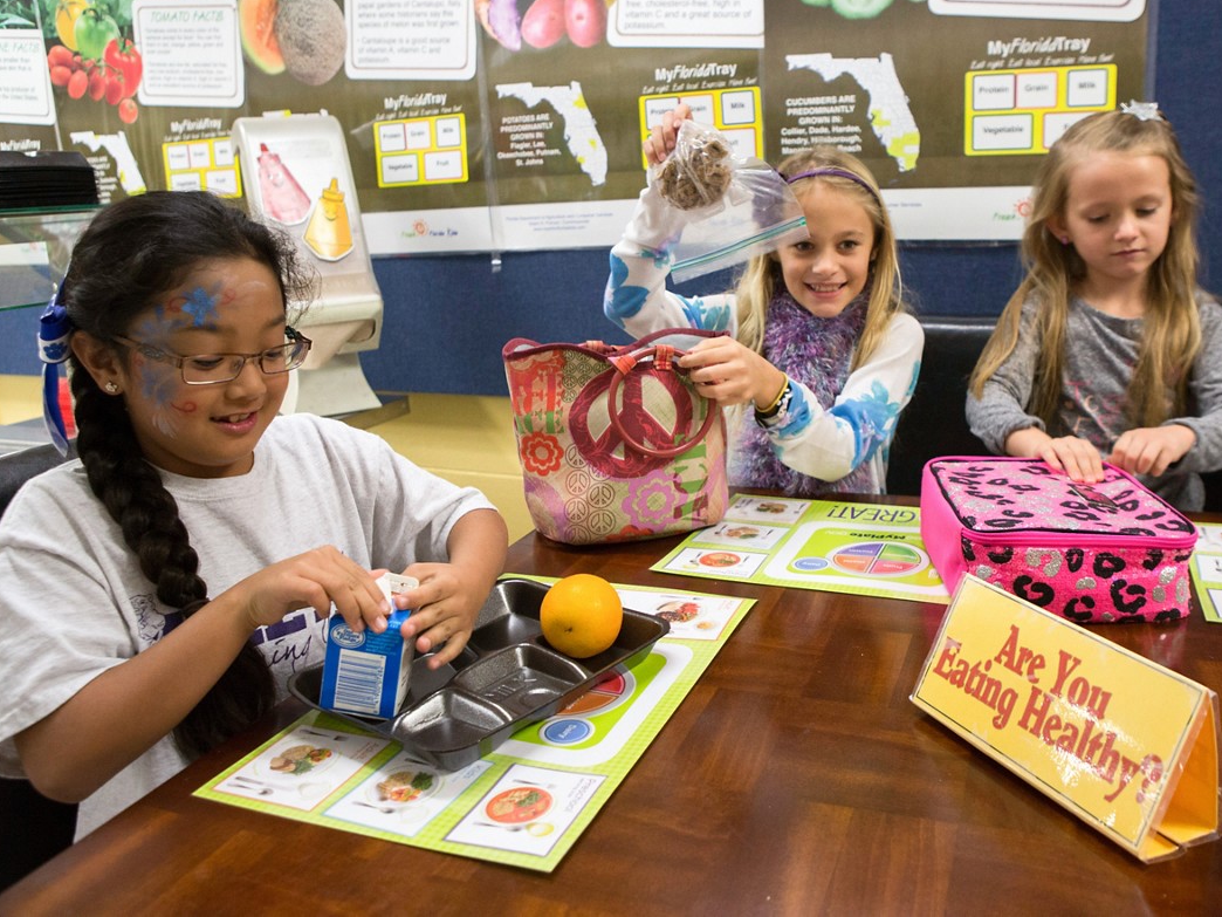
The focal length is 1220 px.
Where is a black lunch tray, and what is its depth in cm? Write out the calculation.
Position in the image: (493, 679)
Endpoints: (325, 712), (667, 622)
Span in pixels = √((667 − 325)² + (712 − 622)²) = 354 px
Actual span ≈ 27.4 cm
Distance from the camera = focal length × actual span ÷ span in pixels = 1220 × 27.4 ÷ 354 = 94.4 cm
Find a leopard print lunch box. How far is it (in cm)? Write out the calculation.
Position in the image: (1058, 538)
Endpoints: (920, 499), (1187, 574)
Span in pixels = √((1187 − 920)² + (574 − 499)²) = 277 px
Actual span ≈ 23.5 cm
Distance from the camera = focal length × actual span ÷ span in pixels = 1220 × 23.5 ÷ 277 = 103.5 cm
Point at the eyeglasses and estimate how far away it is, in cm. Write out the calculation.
Position in the image: (230, 360)
Endpoints: (114, 339), (309, 351)
Span in pixels = √((309 − 114)² + (351 − 339)²) = 195 px
Actual span ≈ 15.9 cm
Distance from the camera = focal length × actual span ÷ span in pixels = 1220 × 15.9 ÷ 195 = 99.5 cm
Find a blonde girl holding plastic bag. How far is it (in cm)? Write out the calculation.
Position in the image: (790, 329)
Endpoints: (675, 110), (877, 492)
Span in pixels = √((877 − 675)² + (492 − 110)²) = 432 px
Actual span ≈ 55.8 cm
Distance from the camera = focal length × actual span ÷ span in pixels = 1220 × 55.8 ÷ 432 = 157.6 cm
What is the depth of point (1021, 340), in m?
1.66
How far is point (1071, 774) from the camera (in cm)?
78.4
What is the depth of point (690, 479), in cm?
126.1
